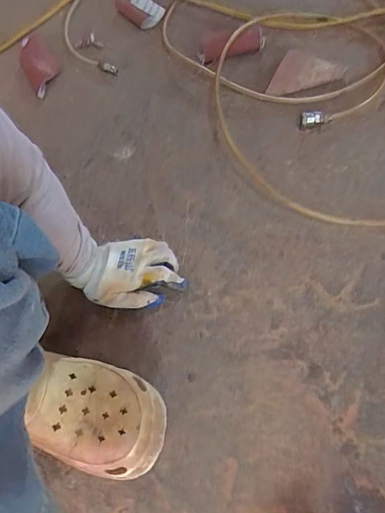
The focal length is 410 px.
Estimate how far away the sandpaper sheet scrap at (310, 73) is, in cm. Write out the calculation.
Endpoints: (274, 73), (344, 73)
Real span ≈ 12.4 cm
Apparent span = 344 - 274 = 70 px
Depth = focal length × real span / apparent span = 410 × 12.4 / 70 = 72.6 cm
